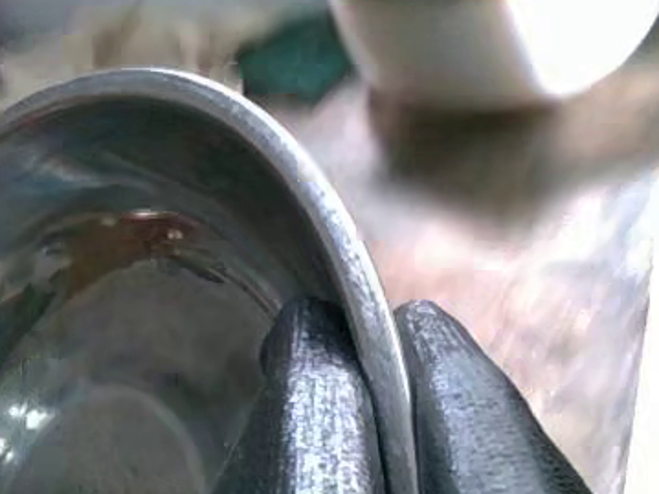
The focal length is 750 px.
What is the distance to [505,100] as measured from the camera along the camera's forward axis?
277 millimetres

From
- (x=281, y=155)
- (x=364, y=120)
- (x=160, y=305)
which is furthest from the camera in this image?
(x=364, y=120)

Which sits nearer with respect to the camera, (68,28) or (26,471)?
(26,471)

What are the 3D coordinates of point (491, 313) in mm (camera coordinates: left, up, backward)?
(-47, -19, -216)

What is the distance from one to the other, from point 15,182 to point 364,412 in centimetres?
10.9

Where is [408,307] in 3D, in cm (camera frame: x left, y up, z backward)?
(-0.9, -0.7, -8.6)

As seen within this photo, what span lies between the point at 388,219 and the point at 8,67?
307 millimetres

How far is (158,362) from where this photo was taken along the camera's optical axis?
14.9cm

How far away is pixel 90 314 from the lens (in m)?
0.16

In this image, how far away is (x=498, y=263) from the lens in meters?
0.23

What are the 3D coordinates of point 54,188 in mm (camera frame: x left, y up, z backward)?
(57, 12, -151)

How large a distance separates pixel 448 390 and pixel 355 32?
24.1 centimetres

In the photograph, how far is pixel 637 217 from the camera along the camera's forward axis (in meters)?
0.23

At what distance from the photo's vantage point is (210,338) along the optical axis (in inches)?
5.57

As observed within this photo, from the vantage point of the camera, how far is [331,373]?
0.07 metres

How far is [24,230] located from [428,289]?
122 millimetres

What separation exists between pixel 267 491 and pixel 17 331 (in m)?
0.12

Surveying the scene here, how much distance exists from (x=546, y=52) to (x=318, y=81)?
4.71 inches

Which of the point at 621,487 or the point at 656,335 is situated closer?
the point at 621,487

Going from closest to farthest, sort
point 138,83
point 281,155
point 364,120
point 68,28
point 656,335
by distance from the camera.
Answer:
point 281,155, point 138,83, point 656,335, point 364,120, point 68,28

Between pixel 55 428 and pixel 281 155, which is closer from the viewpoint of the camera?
pixel 281 155

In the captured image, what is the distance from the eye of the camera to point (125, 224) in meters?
0.15

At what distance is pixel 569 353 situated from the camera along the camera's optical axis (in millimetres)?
198
